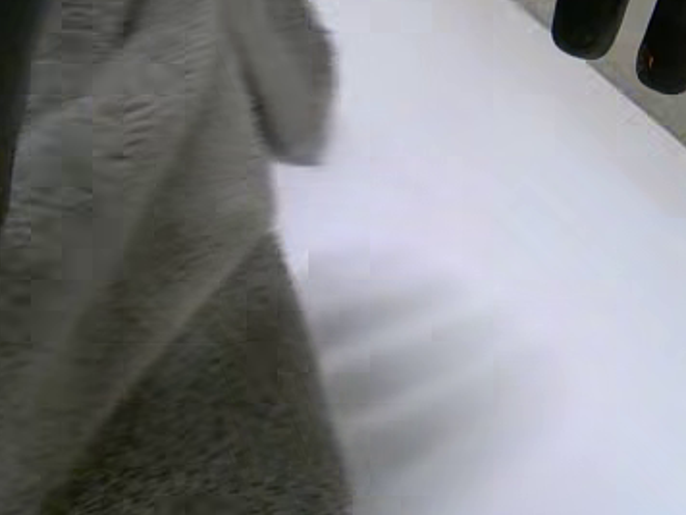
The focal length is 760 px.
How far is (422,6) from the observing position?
2.013 feet

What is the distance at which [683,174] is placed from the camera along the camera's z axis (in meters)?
0.606

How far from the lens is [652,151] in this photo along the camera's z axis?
0.611 meters

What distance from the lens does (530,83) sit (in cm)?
59.6

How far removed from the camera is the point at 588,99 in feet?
2.076

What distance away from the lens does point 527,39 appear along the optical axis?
2.210 feet
